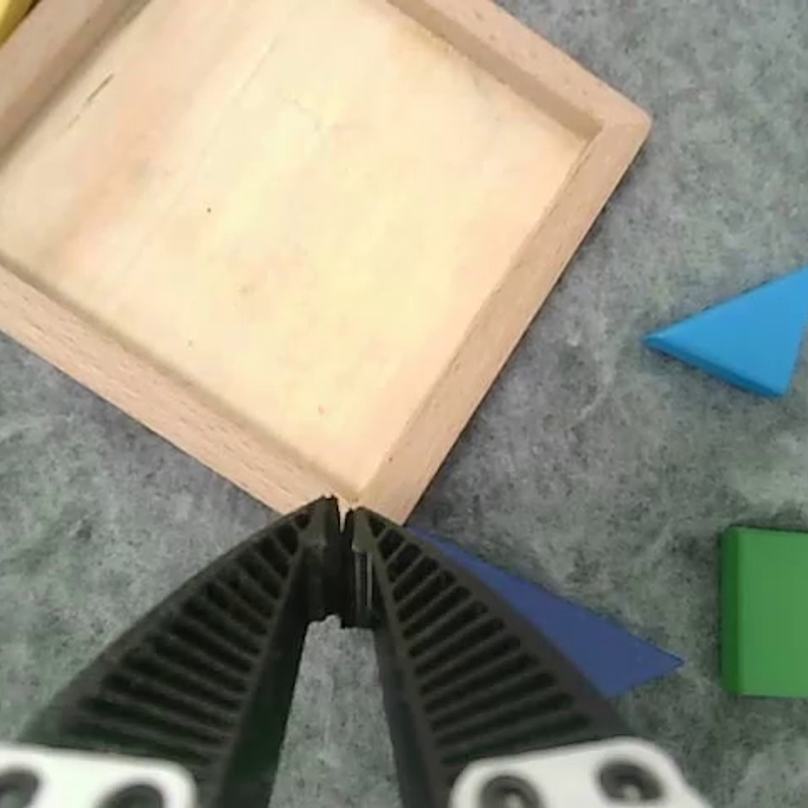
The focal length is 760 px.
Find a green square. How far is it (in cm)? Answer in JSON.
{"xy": [803, 610], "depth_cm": 16.3}
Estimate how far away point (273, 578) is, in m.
0.104
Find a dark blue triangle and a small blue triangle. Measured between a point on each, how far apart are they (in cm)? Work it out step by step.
Dark blue triangle: pixel (573, 632), depth ≈ 15.6 cm
Small blue triangle: pixel (748, 330), depth ≈ 16.9 cm
Gap in the image plane ≈ 7.6 cm
Depth gap = 16.9 - 15.6 = 1.3 cm
Straight-line distance = √(gap in the image plane² + depth gap²) = √(7.6² + 1.3²) = 7.7 cm
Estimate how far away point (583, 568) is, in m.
0.165
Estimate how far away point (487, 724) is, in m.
0.079
